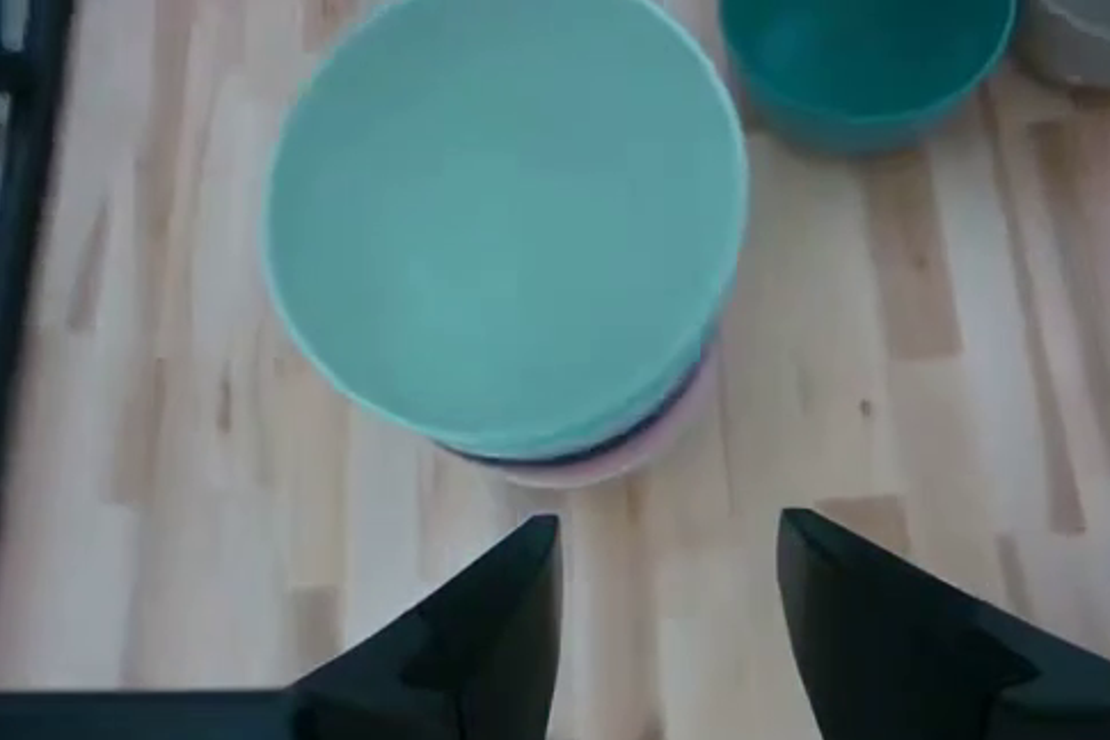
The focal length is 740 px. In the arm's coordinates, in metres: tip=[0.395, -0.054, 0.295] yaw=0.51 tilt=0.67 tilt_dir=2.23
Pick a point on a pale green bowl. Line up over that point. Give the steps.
Pale green bowl: at (506, 205)
Where the gripper would land: (685, 622)
Error right in the picture ≈ -0.055 m
Error up in the picture ≈ 0.131 m
Picture right, in the arm's axes = (cos(yaw), sin(yaw)) = (cos(0.51), sin(0.51)) = (0.873, 0.488)
Picture up, in the arm's axes = (-sin(yaw), cos(yaw)) = (-0.488, 0.873)
Move = error right × picture right + error up × picture up = -0.055 × (0.873, 0.488) + 0.131 × (-0.488, 0.873) = (-0.112, 0.088) m
New position = tip + move = (0.395, -0.054) + (-0.112, 0.088) = (0.283, 0.034) m
Distance to move = √((-0.112)² + 0.088²) = 0.142 m
Lined up already (within 0.02 m)? 0.142 ≥ 0.02, so no
